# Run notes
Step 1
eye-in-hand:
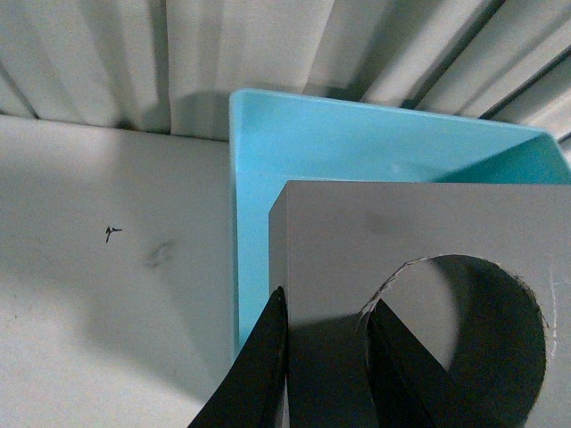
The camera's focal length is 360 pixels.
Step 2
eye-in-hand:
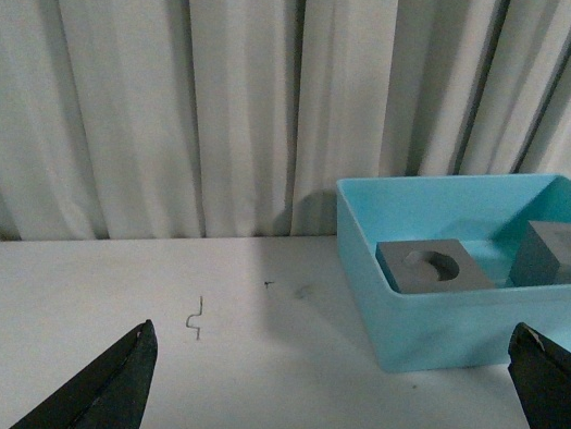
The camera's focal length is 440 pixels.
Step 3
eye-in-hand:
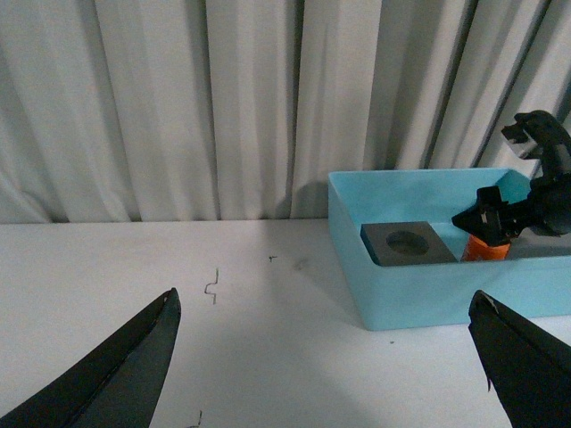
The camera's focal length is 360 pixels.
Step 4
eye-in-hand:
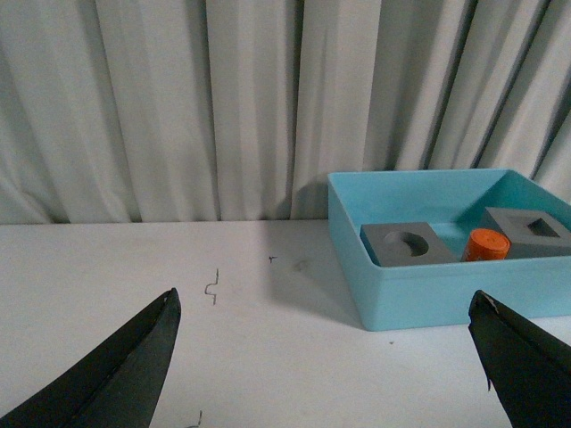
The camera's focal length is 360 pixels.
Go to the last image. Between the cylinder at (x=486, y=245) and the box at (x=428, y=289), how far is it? 4.3 inches
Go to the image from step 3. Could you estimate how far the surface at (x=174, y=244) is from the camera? 22.2 inches
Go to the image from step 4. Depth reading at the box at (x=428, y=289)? 14.7 inches
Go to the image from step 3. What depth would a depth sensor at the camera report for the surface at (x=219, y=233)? 23.2 inches
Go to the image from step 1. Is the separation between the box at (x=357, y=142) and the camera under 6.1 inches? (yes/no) no
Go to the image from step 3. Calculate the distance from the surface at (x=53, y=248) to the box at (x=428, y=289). 21.1 inches
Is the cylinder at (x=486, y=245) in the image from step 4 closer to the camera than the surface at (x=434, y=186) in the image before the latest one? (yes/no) yes
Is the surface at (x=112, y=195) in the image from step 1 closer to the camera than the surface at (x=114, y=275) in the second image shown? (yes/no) yes
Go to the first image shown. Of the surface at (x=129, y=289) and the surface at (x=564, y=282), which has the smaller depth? the surface at (x=564, y=282)
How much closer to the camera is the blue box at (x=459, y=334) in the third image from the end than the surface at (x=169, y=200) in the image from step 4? 8.3 inches
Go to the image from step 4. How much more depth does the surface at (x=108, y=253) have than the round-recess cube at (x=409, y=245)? 3.7 inches
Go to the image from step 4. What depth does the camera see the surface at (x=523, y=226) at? 18.8 inches
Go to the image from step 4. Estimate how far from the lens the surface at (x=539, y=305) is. 16.4 inches
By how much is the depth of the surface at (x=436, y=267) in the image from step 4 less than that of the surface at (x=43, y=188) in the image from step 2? 7.8 inches
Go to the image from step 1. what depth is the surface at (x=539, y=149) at 13.8 inches
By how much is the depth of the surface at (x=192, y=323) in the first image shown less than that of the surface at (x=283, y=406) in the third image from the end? 3.7 inches
